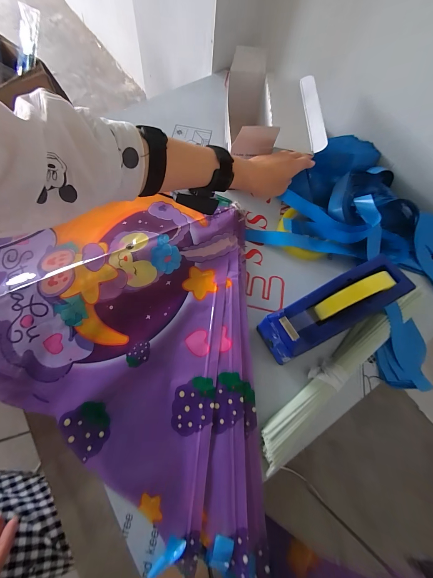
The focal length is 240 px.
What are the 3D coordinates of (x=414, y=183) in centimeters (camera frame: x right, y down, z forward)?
(40.9, -22.4, 53.0)

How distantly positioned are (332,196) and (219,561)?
0.577 metres

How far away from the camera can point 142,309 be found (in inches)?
15.91

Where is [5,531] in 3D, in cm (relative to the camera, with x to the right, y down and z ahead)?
(-25.3, 28.8, 27.7)

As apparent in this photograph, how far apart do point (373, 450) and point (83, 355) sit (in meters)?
0.918

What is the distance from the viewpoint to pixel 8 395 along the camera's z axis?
1.114 feet

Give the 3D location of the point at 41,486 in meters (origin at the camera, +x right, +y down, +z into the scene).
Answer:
(-0.267, 0.297, 0.353)

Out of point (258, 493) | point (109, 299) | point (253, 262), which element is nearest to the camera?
point (258, 493)

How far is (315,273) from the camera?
460mm

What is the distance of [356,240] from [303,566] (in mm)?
502

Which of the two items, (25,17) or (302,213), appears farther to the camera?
(25,17)

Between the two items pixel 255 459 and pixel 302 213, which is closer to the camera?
pixel 255 459

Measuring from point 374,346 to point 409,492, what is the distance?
24.32 inches

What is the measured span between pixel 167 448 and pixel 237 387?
0.421 feet

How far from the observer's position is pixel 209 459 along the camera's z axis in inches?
13.42

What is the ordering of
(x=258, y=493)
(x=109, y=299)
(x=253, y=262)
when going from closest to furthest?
(x=258, y=493) → (x=109, y=299) → (x=253, y=262)

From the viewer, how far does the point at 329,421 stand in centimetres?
38.0

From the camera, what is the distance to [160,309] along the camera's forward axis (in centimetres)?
40.7

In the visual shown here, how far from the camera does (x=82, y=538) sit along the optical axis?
316 mm

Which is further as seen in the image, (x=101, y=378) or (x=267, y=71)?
(x=267, y=71)

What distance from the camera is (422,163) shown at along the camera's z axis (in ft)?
1.685

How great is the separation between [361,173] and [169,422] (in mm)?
558

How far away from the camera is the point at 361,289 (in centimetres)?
31.0
